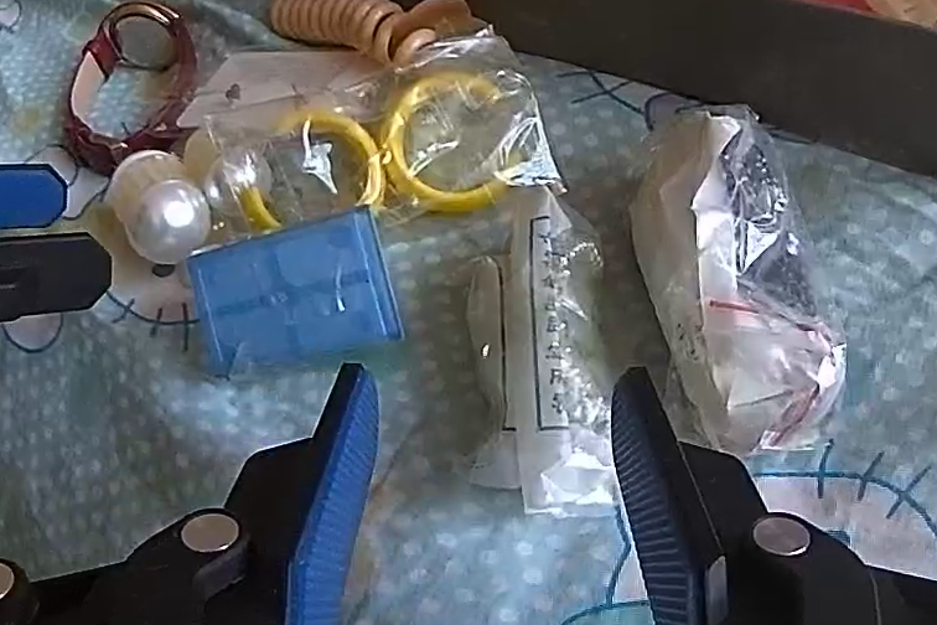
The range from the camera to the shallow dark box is 16.5 centimetres.
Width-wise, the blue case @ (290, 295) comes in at 2.9 centimetres.
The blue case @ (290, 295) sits 15.9 centimetres from the camera.
